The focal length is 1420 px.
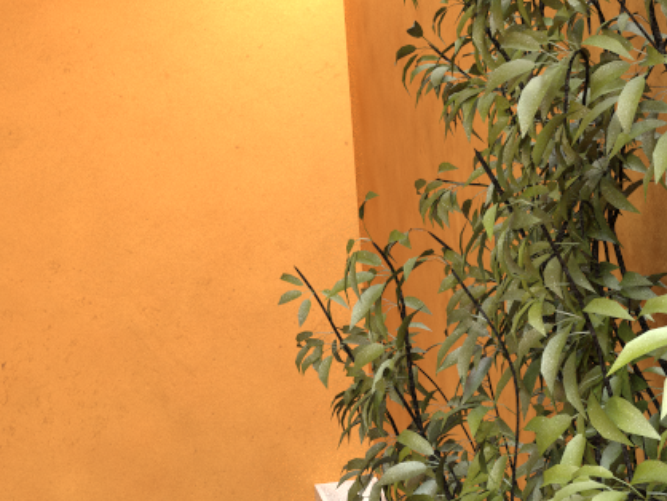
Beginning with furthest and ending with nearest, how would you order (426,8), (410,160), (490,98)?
(410,160) → (426,8) → (490,98)

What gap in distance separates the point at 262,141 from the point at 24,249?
98 cm

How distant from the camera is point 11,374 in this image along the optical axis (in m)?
5.51

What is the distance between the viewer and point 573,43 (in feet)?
5.66

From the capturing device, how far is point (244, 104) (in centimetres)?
555

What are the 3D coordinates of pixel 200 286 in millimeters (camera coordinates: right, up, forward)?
(-514, -137, 5584)

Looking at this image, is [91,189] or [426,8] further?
[91,189]

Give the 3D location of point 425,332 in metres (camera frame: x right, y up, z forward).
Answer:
(0.29, -0.26, 4.48)

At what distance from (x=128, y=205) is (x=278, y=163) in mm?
595

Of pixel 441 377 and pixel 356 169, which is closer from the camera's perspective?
pixel 441 377

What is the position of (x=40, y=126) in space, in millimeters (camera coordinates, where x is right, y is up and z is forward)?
(-1100, 470, 5448)

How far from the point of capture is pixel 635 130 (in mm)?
1564

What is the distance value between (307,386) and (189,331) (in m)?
0.52

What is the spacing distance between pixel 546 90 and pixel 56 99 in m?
4.10

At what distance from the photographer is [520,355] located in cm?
151

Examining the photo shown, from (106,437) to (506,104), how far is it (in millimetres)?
3815

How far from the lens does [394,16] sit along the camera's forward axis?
4.54m

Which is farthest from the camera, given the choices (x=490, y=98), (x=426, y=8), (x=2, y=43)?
(x=2, y=43)

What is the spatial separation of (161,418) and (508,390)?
2406 mm

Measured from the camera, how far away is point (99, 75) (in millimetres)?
5463

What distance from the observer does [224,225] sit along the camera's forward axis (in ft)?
18.3

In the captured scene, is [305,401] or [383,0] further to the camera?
[305,401]

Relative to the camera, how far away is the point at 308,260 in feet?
18.5
